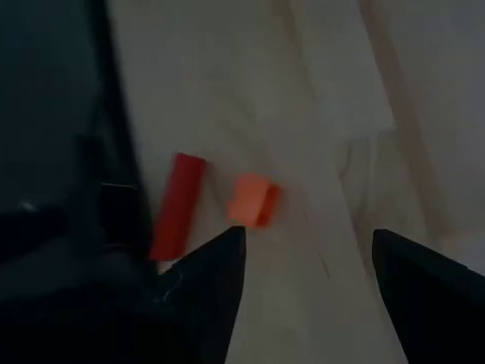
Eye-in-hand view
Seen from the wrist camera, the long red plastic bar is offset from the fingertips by 3.2 in to the left.
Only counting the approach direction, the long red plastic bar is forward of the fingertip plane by 4.3 in.
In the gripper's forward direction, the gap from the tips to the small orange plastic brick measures 3.6 in.
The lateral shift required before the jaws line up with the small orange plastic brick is 1.1 in to the left.
